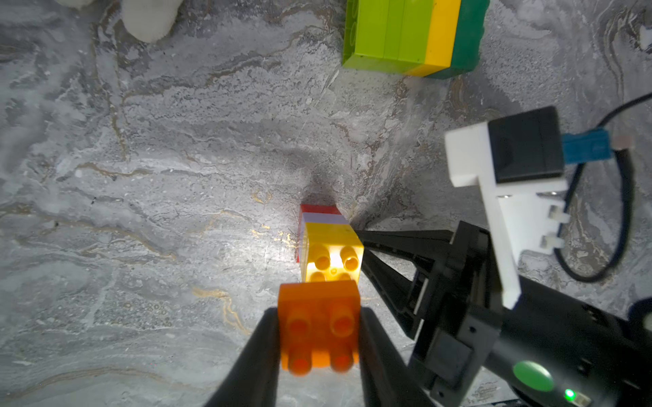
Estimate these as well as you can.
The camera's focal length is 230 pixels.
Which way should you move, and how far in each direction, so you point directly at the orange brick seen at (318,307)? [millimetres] left 1 millimeter, up 13 millimeters
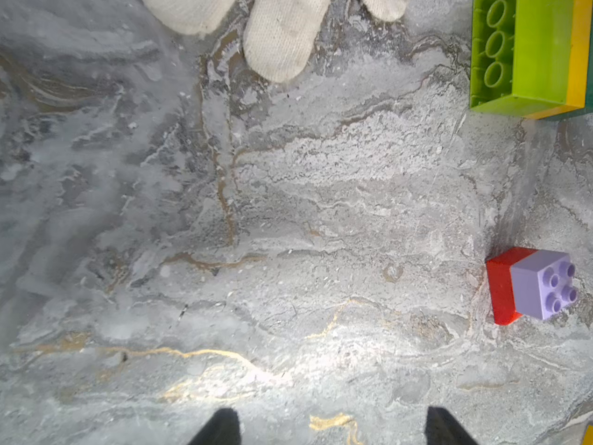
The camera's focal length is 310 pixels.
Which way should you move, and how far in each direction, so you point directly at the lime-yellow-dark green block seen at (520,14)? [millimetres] right 104 millimeters, up 119 millimeters
